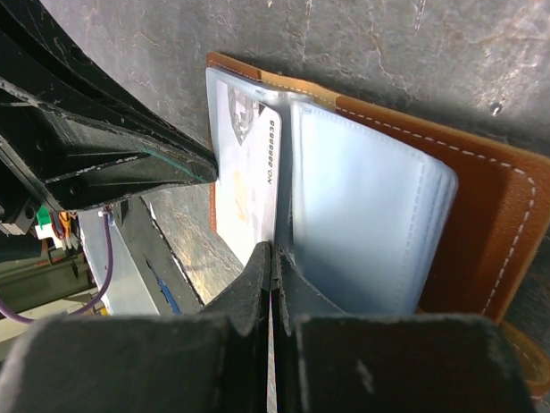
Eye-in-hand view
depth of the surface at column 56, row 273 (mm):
5429
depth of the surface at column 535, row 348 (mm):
86
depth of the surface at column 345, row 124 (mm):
106
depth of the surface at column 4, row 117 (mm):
140
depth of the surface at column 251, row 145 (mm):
146
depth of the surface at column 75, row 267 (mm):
5888
